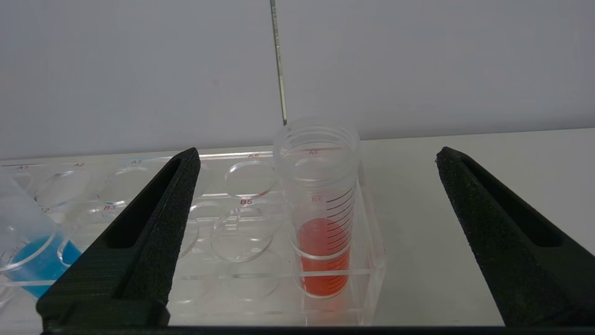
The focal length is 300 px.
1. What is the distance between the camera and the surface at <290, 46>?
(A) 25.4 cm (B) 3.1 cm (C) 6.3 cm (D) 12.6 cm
(A) 25.4 cm
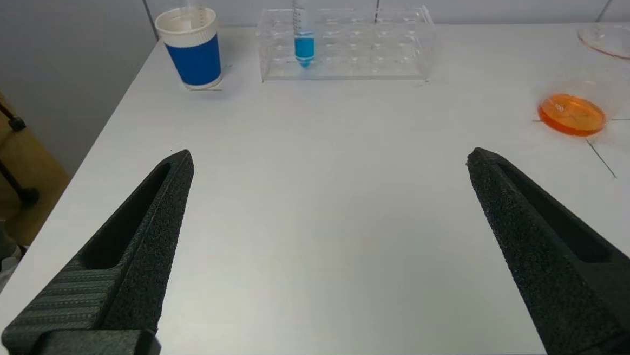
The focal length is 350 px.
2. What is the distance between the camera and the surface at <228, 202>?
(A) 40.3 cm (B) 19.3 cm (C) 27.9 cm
(A) 40.3 cm
